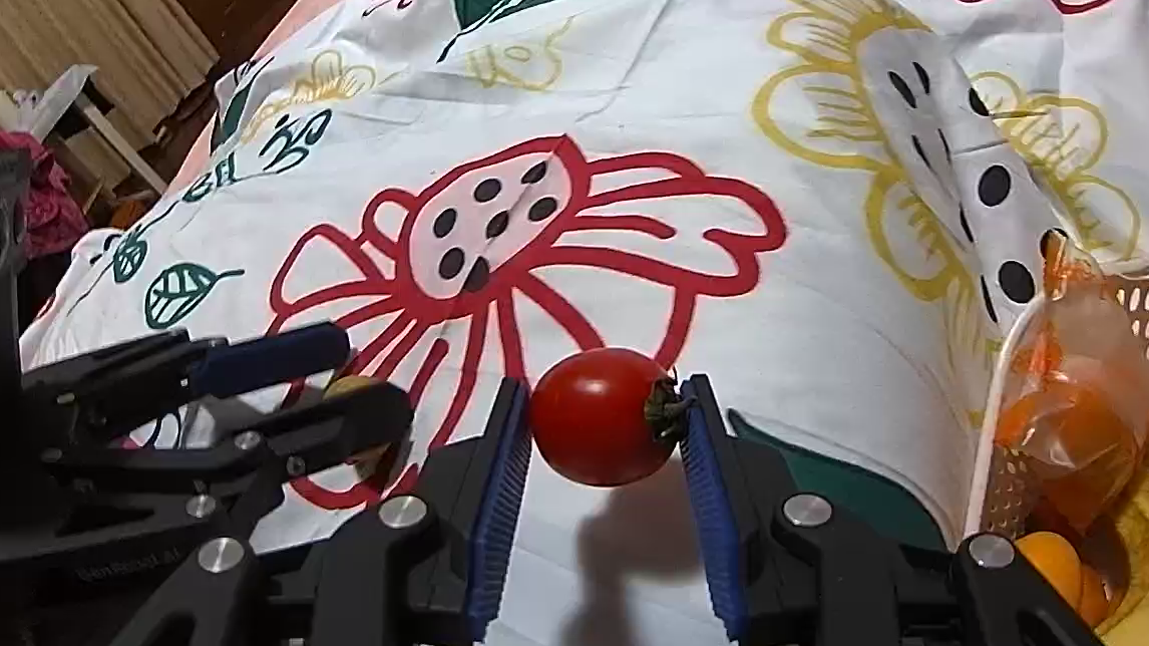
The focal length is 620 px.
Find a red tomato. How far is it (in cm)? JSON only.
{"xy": [607, 414], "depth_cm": 11.2}
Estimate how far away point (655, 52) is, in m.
0.27
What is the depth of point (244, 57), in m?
2.97
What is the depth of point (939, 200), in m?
0.22
